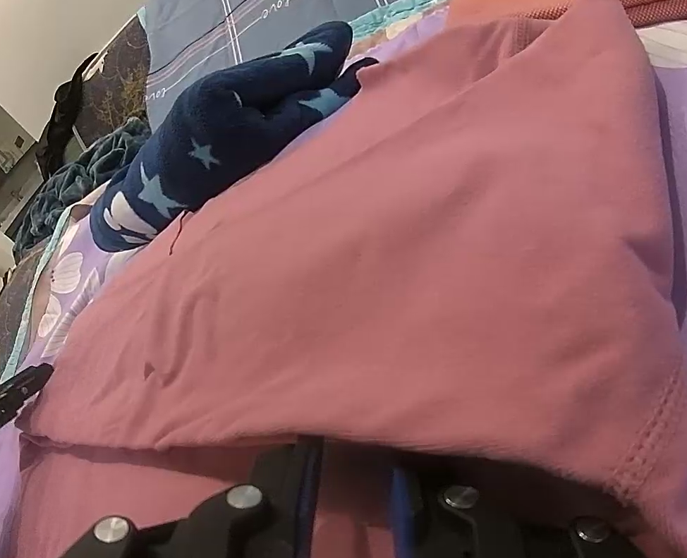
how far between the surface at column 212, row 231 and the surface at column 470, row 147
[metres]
About 0.157 m.
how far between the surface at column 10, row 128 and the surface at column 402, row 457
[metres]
About 4.499 m.
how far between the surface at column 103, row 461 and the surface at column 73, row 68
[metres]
About 1.634 m.
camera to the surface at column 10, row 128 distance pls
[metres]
About 2.986 m.
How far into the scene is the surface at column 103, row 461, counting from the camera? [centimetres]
About 19.2 cm.
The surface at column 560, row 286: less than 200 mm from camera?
Yes.
